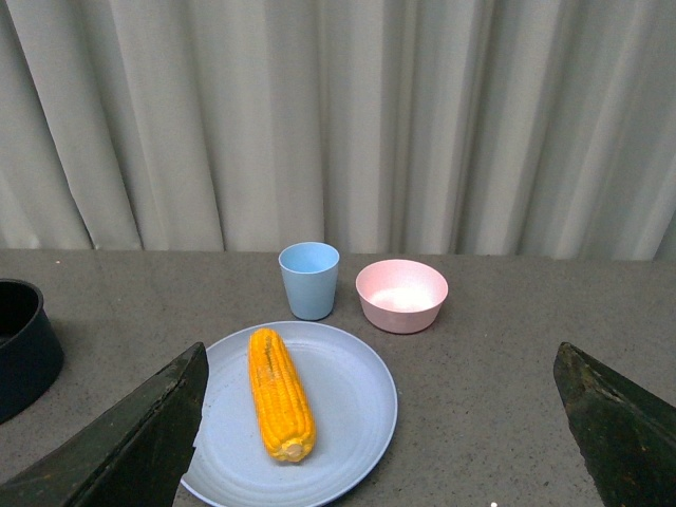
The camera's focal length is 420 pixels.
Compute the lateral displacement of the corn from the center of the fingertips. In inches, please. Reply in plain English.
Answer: Roughly 2.3 inches to the left.
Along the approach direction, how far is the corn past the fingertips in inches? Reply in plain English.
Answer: Close to 7.0 inches.
